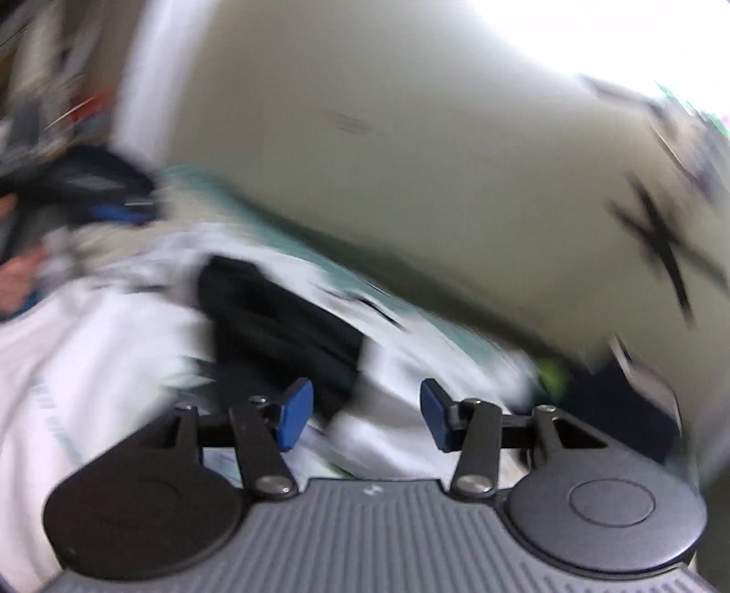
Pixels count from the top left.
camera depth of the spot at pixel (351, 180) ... 46.7 cm.
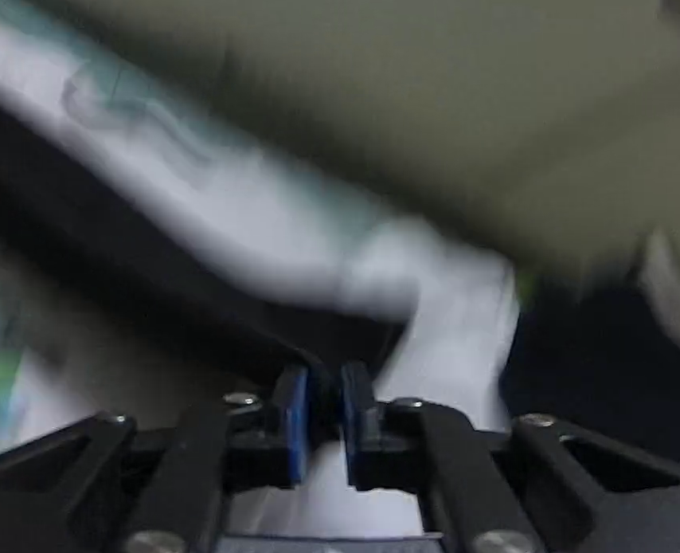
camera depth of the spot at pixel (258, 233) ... 32.1 cm.
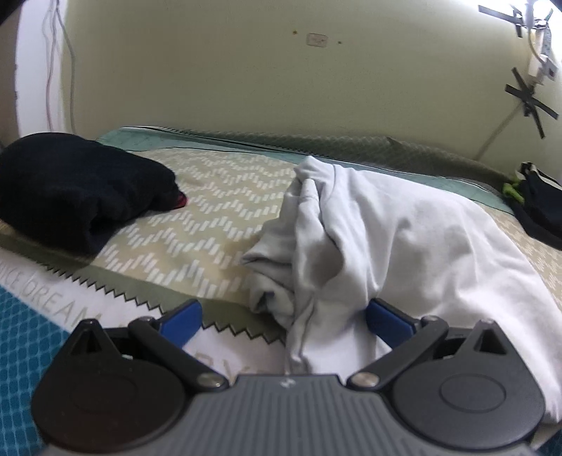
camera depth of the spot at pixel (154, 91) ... 40.5 cm.
